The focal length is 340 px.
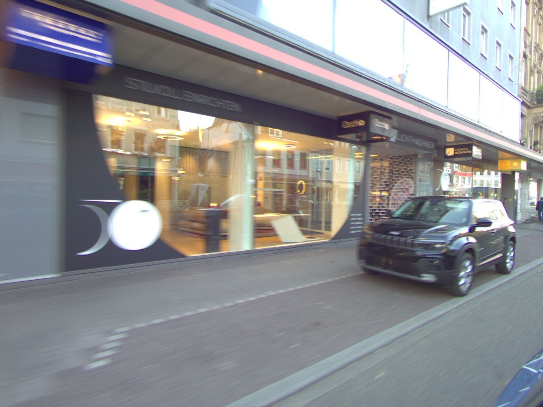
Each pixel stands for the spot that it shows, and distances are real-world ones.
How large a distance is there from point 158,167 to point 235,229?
19.6 feet

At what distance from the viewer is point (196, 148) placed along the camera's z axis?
12299 millimetres

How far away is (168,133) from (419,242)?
7041mm

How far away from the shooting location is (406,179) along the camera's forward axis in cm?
1306

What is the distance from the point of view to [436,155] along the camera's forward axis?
13.7m

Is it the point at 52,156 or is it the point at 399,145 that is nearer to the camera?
the point at 52,156

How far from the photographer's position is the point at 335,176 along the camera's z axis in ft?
35.0

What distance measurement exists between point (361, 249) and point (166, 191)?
811 centimetres

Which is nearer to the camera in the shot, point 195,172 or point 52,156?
point 52,156

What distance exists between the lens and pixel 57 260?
5.07 metres

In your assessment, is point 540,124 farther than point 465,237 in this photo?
Yes

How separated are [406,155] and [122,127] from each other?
1015cm

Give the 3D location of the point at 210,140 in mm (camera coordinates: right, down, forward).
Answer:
(-1968, -1954, 10828)

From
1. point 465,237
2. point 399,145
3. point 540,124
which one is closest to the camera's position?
point 465,237

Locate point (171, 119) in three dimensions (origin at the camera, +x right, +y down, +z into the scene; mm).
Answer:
(-2232, -1817, 7453)

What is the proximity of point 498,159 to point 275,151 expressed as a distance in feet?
44.9

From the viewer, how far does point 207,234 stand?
7.48 m

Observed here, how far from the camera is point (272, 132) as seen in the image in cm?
851

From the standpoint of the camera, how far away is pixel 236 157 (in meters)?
7.93

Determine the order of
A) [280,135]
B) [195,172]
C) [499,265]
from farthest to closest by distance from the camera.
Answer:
[195,172], [280,135], [499,265]

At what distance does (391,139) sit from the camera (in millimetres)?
10285

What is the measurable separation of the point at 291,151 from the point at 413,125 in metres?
4.70

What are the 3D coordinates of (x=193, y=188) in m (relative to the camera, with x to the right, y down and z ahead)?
(-2.92, -0.53, 12.45)
